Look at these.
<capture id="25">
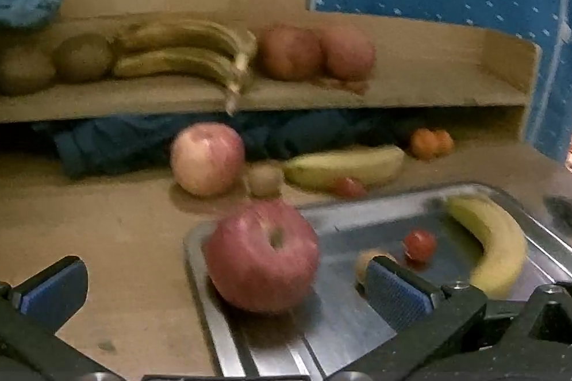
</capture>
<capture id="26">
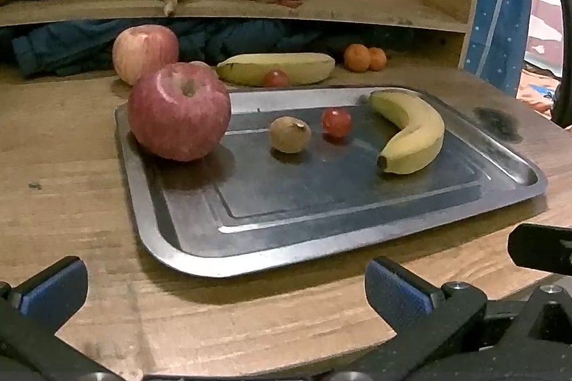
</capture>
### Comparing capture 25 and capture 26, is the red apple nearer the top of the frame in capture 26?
Yes.

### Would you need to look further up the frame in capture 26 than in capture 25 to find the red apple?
Yes.

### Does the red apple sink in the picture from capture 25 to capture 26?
No.

